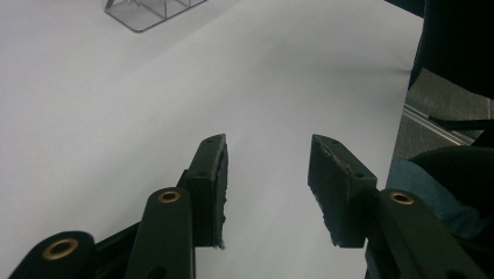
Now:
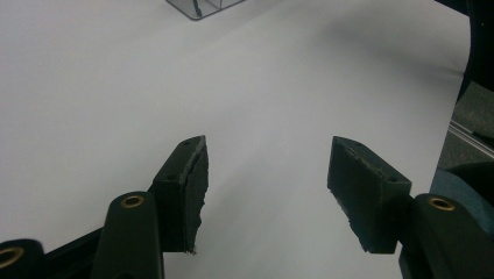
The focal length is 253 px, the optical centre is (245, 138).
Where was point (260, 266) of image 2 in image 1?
out of view
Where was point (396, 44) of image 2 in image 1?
[349, 43]
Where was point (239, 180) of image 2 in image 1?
hidden
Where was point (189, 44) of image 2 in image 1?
[133, 59]
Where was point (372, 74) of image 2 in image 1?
[327, 76]
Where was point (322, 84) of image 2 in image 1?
[278, 90]
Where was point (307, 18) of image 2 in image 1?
[258, 22]
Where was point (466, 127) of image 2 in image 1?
[422, 112]
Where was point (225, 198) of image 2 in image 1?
hidden
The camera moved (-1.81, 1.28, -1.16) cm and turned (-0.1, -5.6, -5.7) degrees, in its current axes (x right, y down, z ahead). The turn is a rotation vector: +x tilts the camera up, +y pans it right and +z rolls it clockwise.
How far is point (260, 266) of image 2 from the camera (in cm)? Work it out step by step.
Match in image 1: out of view, so can't triangulate
Estimated depth ≈ 17.0 cm
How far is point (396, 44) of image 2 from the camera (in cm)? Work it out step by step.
Match in image 1: (349, 43)
Lens distortion: small
Without the rotation = (349, 43) rotated by (0.1, 5.6, 5.7) degrees = (389, 50)
Parallax in x = 389 − 396 = -7 px, too small to triangulate
Estimated depth ≈ 35.0 cm
